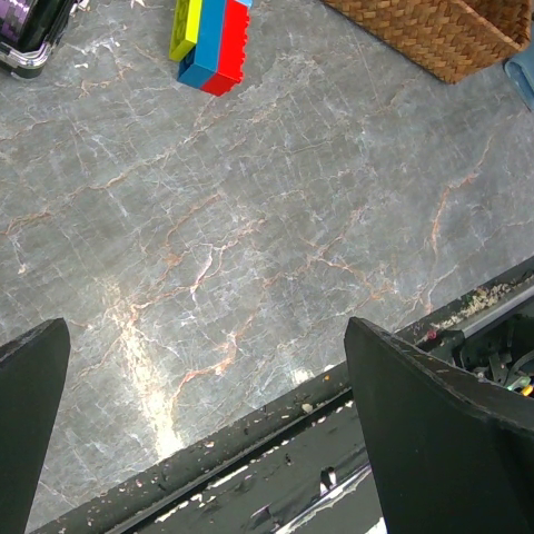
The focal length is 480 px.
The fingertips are one hundred ninety-eight millimetres off the table.
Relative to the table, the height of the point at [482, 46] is sixty-four millimetres.
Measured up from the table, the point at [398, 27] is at twenty-nine millimetres.
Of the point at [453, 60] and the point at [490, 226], the point at [490, 226] is lower.
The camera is three hundred thirty-two millimetres above the table.
